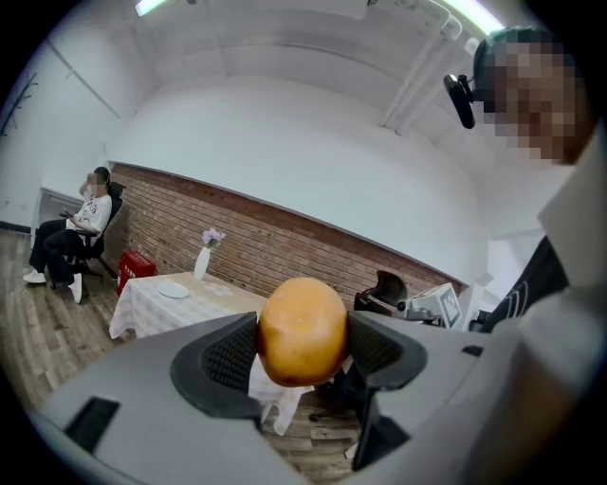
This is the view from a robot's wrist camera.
<question>How far apart are the white vase @ (203, 263) and pixel (219, 177) in real space, point to point?
(A) 73 cm
(B) 132 cm</question>
<answer>(A)</answer>
<question>How far do you reckon pixel (414, 136) is from pixel (246, 206)?
(A) 217 cm
(B) 104 cm
(C) 451 cm</question>
<answer>(A)</answer>
<question>How far back from the lens is the white vase @ (203, 263)?
(A) 371 cm
(B) 172 cm
(C) 80 cm</question>
<answer>(C)</answer>
<question>How far away does pixel (219, 177) sit from the point where this was shot?
(A) 193 cm
(B) 104 cm</question>
<answer>(B)</answer>
<question>What's the camera's distance to pixel (366, 120)?
(A) 88 cm
(B) 174 cm
(C) 124 cm
(D) 246 cm</question>
<answer>(C)</answer>
<question>Compute the depth of pixel (246, 206) in camera coordinates.
(A) 56 cm
(B) 247 cm
(C) 118 cm</question>
<answer>(C)</answer>
<question>Give me the range from the camera to pixel (329, 267).
(A) 119 cm
(B) 308 cm
(C) 192 cm</question>
<answer>(A)</answer>
<question>does pixel (414, 136) sit further than 50 cm away from the lens
(A) Yes
(B) No</question>
<answer>(A)</answer>
